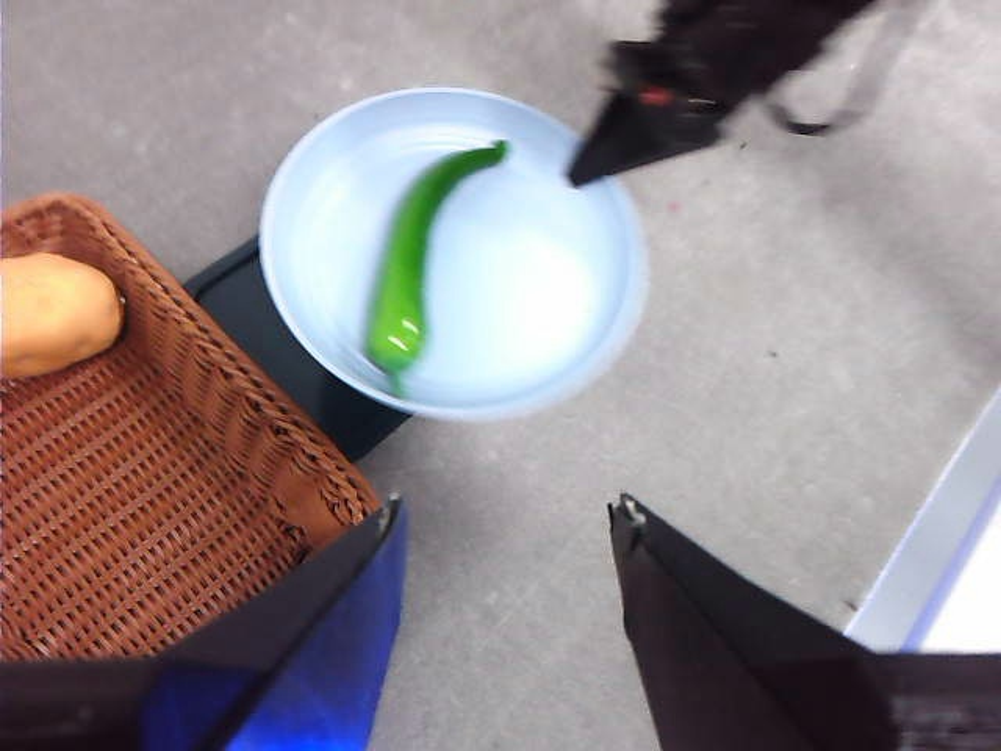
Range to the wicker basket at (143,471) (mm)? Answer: About 396 mm.
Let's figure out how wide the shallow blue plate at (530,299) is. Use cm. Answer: About 18.0 cm.
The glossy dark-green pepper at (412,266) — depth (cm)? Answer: About 33.3 cm.
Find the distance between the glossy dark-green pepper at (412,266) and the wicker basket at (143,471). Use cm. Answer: About 20.0 cm.
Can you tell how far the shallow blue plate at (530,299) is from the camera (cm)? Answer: About 34.9 cm.
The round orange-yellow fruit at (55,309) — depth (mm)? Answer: About 381 mm.
